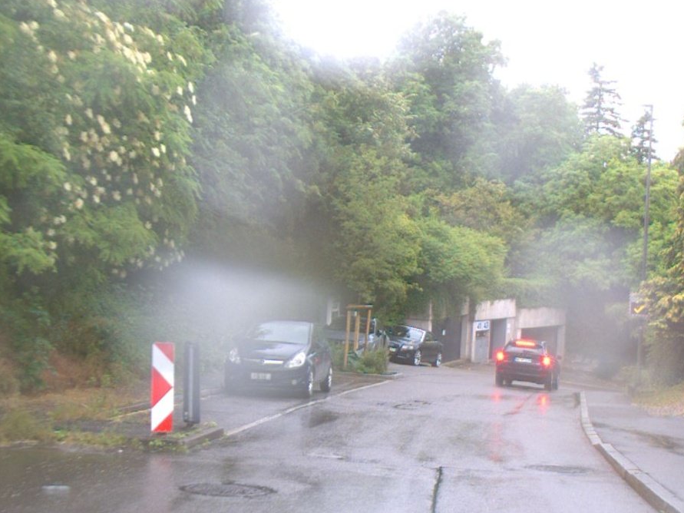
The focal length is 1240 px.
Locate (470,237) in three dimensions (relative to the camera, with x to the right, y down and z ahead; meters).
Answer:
(6.20, -0.86, 59.41)

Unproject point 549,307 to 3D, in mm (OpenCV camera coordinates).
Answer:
(11429, 2700, 67989)

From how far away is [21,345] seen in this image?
58.8 feet

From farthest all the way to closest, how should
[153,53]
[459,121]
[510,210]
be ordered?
[459,121] → [510,210] → [153,53]

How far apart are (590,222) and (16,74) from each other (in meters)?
55.3

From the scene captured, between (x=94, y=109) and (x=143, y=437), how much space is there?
238 inches

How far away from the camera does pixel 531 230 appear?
6901 centimetres

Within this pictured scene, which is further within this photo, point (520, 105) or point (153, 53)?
point (520, 105)

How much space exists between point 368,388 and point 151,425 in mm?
13709

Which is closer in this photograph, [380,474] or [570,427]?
[380,474]

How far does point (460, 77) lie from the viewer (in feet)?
251

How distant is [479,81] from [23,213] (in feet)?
199

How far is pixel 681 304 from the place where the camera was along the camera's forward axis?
106 ft

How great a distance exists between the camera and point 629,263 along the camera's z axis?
67.0m

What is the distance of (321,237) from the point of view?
37.7 meters

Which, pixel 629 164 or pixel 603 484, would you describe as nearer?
pixel 603 484

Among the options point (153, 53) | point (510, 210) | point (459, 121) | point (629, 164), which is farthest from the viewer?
point (459, 121)

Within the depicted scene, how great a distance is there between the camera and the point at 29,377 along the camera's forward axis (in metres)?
17.9

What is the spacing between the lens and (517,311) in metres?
65.2

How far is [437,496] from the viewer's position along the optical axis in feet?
37.2

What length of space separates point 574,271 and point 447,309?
13.6 m

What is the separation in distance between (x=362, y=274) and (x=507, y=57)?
147 feet

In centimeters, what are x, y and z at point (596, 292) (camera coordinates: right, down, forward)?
(1511, 203, 7305)
